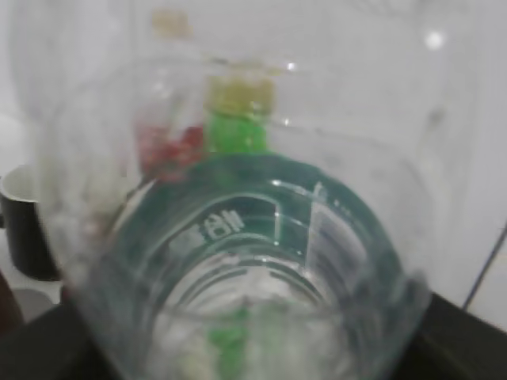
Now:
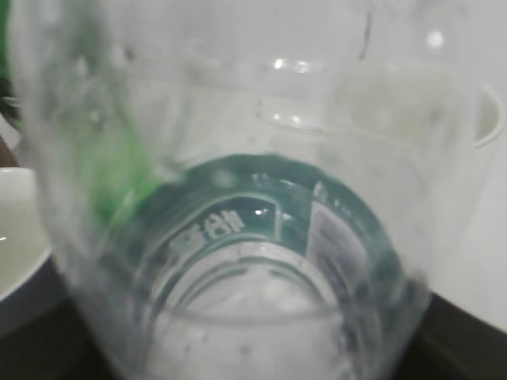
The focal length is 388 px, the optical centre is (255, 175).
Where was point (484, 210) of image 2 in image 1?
out of view
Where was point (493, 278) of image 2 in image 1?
out of view
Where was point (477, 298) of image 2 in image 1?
out of view
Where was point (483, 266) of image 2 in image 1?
out of view
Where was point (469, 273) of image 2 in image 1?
out of view
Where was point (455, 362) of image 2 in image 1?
on the gripper
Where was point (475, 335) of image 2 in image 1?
on the gripper
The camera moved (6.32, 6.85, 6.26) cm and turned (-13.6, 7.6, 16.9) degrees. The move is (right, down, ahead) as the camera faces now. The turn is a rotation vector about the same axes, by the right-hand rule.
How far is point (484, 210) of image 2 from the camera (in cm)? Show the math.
Match in image 1: out of view, so can't triangulate
Estimated depth ≈ 22.7 cm
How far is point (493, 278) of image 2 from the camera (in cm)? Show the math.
Match in image 1: out of view, so can't triangulate
Estimated depth ≈ 19.5 cm
